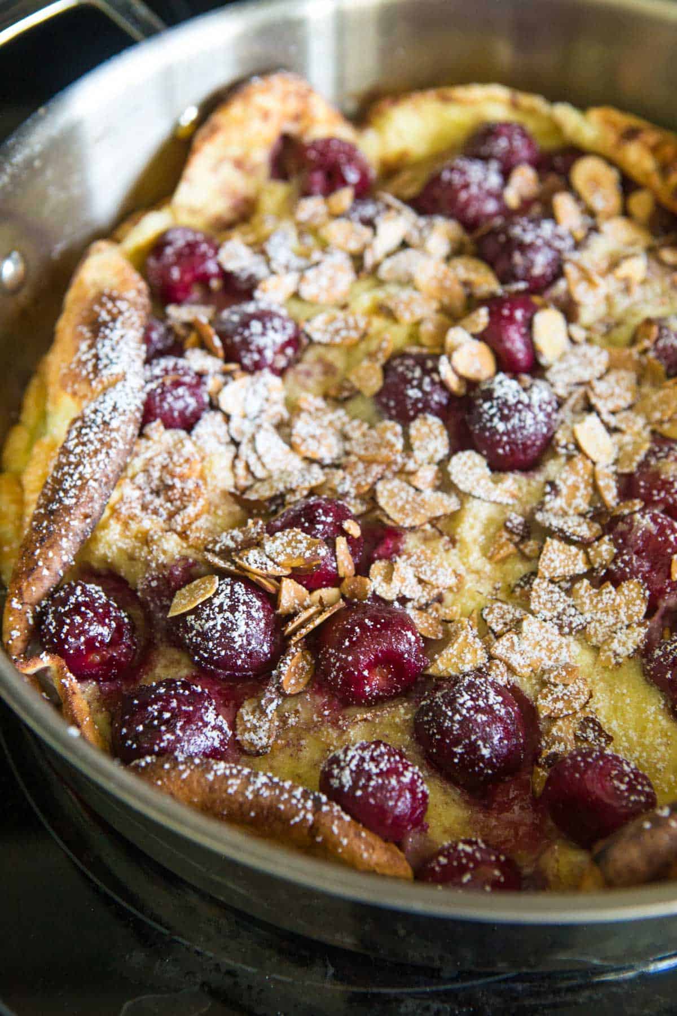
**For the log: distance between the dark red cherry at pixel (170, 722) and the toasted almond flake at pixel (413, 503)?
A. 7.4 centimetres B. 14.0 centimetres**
A. 7.4 centimetres

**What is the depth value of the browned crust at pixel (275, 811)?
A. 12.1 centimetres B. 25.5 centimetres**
B. 25.5 centimetres

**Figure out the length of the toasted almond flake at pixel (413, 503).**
1.8 centimetres

